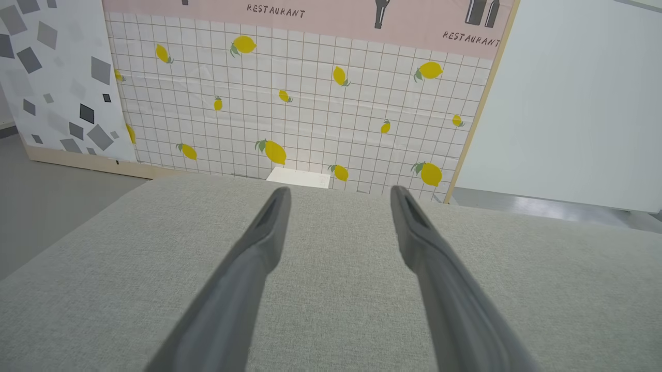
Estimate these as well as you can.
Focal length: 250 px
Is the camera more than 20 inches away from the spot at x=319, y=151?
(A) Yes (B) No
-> A
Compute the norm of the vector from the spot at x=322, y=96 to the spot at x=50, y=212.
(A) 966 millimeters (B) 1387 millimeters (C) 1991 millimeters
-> A
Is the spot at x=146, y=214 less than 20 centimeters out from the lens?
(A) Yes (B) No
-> B
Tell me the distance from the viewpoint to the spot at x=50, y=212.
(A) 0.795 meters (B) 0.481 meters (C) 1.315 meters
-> A
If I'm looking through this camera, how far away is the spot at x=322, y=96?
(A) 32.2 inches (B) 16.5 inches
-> A
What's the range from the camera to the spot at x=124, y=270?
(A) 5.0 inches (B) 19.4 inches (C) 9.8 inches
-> C
